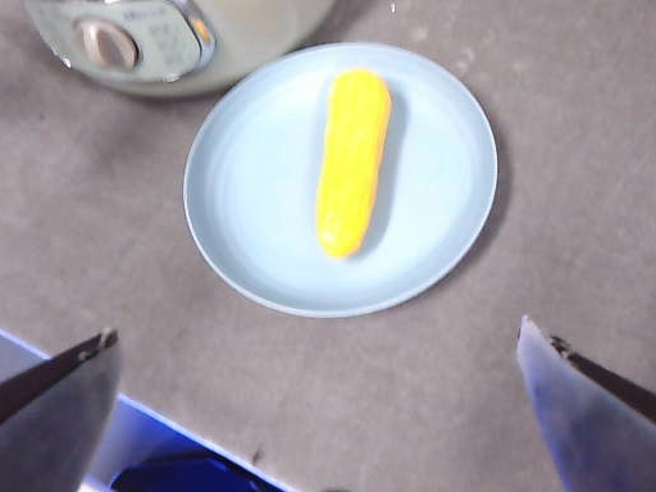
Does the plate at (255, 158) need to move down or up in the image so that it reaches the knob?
up
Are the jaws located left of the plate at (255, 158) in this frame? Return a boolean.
false
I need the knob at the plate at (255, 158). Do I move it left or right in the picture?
right
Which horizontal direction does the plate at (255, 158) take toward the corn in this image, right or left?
right
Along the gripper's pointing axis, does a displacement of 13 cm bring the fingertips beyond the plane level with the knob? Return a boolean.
false
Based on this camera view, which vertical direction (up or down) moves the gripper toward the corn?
up
